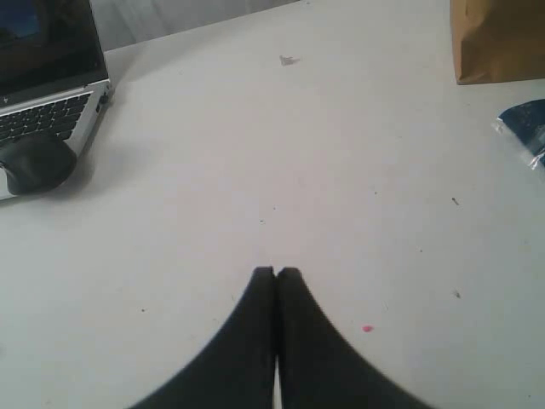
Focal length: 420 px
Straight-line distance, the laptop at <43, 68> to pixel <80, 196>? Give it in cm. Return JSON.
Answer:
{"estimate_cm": 18.1}
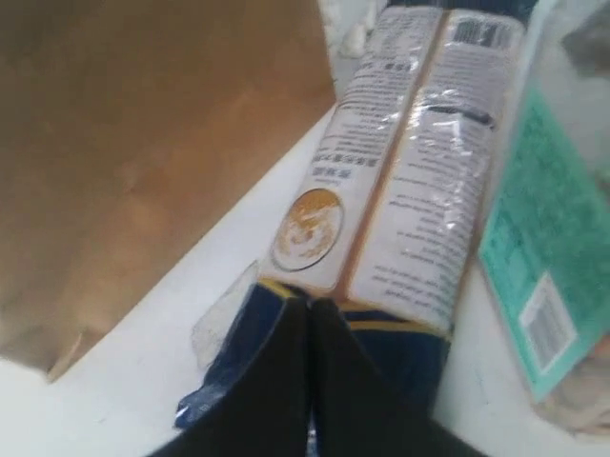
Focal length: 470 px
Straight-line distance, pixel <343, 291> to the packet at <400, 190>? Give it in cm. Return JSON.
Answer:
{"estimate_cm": 5.5}
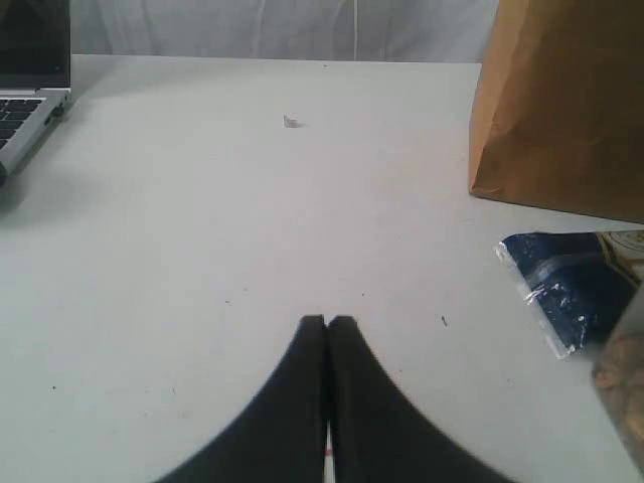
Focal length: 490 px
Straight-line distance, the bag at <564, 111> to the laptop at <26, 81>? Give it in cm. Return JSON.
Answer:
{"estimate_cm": 52.9}
